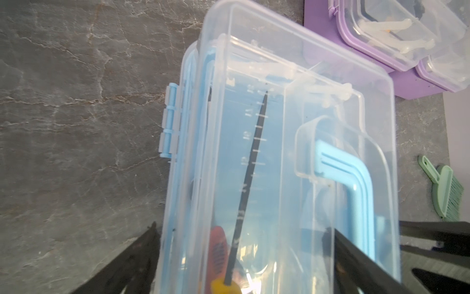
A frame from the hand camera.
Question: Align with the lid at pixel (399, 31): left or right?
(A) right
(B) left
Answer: A

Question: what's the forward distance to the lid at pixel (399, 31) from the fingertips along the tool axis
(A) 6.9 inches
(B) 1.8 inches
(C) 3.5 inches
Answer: A

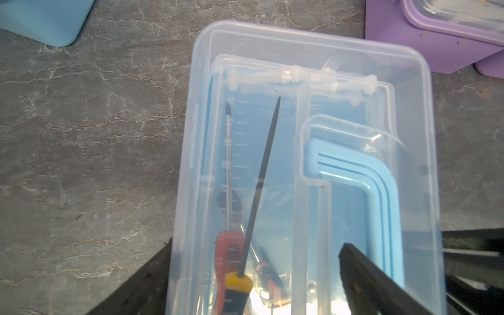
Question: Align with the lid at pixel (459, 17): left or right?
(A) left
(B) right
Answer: B

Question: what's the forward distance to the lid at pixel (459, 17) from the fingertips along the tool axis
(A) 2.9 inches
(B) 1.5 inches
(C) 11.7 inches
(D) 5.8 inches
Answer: D

